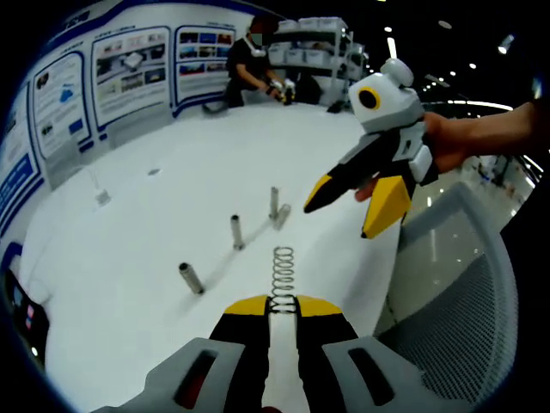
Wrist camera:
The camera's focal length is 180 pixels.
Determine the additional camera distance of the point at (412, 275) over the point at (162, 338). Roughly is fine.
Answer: 4 inches
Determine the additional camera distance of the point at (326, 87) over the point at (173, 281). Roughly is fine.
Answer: 68 inches
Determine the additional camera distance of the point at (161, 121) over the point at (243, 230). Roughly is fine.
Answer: 22 inches
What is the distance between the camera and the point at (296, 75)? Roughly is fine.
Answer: 107 inches
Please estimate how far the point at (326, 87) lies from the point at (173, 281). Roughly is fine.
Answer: 101 inches
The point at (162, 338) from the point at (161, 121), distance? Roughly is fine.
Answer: 44 inches
